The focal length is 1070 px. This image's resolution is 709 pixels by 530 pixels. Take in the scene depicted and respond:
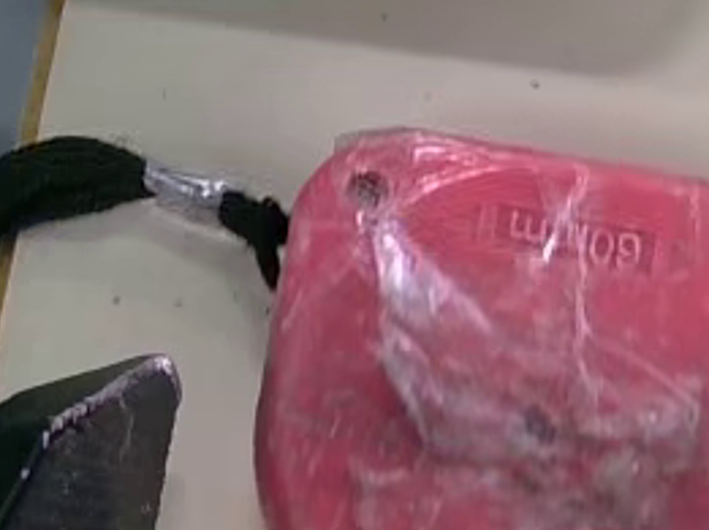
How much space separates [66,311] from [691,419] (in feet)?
0.219

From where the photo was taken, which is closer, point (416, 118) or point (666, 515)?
point (666, 515)

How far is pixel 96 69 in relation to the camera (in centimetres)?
12.2

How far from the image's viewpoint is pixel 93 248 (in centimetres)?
11.9

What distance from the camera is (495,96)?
122 millimetres

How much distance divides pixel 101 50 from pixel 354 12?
29mm

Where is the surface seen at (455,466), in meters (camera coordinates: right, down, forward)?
(0.010, 0.019, 0.099)

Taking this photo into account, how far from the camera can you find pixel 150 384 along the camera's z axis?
0.097m

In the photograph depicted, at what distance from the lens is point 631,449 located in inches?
3.93

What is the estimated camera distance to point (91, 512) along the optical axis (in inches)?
3.14

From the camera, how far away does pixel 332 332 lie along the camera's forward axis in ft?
0.334

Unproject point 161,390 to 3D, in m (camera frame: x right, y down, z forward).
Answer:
(-0.018, 0.012, 0.100)

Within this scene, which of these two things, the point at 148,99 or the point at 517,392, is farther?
the point at 148,99

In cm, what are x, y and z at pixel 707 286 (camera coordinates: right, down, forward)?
(3.5, 0.2, 10.3)

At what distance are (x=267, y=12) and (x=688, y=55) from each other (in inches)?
1.96

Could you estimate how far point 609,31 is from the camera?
12.4cm

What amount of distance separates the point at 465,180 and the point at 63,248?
0.150ft

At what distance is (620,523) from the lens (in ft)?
0.324

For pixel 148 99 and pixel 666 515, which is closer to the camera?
pixel 666 515

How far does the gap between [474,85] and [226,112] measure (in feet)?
0.093
